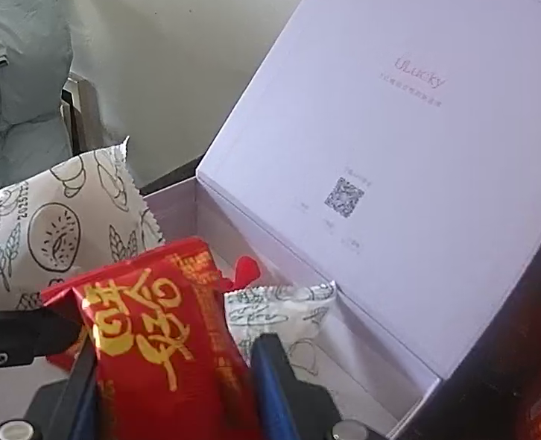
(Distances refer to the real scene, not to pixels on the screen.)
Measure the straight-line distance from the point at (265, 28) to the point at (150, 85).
From the point at (265, 28) to the point at (150, 85) it is 26 cm.

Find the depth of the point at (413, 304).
Seen from the camera, the point at (413, 304) lies at a depth of 24 cm.

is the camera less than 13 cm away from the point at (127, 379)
yes

